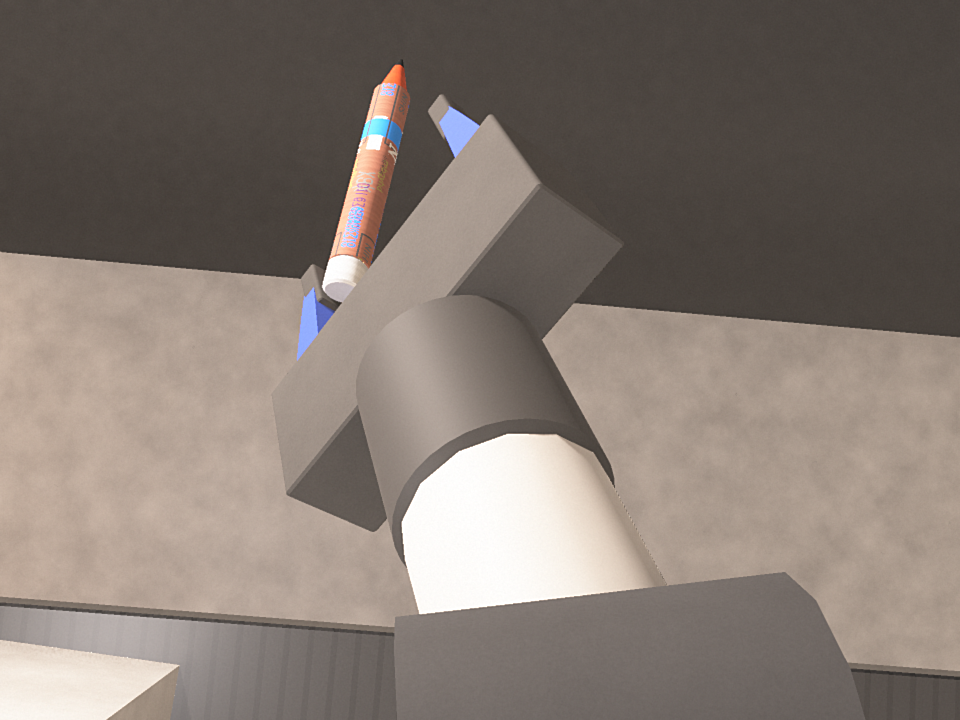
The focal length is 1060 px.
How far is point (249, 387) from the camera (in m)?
1.435
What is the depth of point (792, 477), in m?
1.455
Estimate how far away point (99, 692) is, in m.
0.585
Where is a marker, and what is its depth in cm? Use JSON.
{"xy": [368, 186], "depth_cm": 39.3}
